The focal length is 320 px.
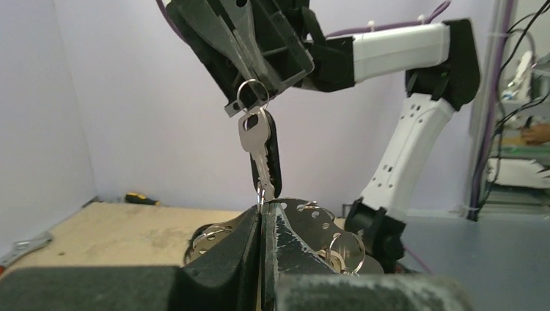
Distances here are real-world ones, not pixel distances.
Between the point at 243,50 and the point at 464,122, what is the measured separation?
69.8 cm

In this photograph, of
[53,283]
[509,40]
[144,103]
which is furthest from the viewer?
[144,103]

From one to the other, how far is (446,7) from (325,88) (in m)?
0.476

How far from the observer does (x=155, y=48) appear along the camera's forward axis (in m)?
0.793

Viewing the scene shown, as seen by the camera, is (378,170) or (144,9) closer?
(378,170)

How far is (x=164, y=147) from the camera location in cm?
87.7

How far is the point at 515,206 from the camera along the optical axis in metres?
0.792

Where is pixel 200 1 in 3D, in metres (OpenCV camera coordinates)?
(-0.051, -0.105, 0.216)

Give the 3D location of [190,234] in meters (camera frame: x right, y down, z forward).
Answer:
(-0.195, 0.182, 0.731)

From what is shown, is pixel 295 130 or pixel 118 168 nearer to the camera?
pixel 295 130

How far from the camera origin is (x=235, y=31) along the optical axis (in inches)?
7.54

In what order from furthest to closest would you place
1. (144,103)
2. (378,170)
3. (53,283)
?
(144,103) → (378,170) → (53,283)

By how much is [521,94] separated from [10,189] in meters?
1.139

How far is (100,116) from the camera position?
88.7 cm

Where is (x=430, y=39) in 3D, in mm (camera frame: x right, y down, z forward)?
(201, -151, 401)

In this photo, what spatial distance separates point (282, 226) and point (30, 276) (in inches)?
3.60

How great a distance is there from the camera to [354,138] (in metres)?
0.766

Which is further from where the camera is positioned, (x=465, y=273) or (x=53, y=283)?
(x=465, y=273)

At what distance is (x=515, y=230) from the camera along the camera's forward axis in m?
0.683

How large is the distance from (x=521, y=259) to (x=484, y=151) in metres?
0.232

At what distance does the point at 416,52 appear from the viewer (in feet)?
1.308

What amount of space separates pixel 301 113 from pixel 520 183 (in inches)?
26.31

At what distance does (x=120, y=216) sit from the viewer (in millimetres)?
826
